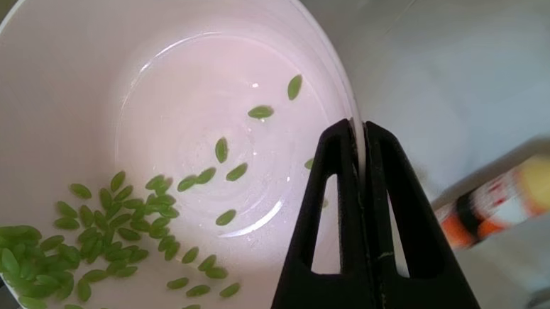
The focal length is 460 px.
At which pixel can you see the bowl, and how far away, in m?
(70, 77), 0.167 m

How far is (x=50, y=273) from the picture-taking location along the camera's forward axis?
0.513 ft

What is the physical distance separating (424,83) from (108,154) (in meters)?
0.377

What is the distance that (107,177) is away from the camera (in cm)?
18.4

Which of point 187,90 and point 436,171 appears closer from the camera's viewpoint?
point 187,90

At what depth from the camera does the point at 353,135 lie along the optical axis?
119 millimetres

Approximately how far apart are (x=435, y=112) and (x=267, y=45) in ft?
1.242

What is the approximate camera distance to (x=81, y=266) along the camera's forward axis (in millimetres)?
165

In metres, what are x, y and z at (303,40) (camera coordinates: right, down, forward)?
(0.009, -0.036, 0.144)

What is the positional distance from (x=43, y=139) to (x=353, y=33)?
1.185 ft

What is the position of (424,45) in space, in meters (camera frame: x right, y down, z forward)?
(0.150, -0.110, 0.448)

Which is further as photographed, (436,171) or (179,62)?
(436,171)

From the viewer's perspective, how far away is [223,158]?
177 millimetres

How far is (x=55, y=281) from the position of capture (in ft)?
0.507

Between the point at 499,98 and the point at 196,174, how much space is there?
1.268 feet

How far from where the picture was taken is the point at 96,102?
178mm

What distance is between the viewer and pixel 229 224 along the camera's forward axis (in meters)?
0.178
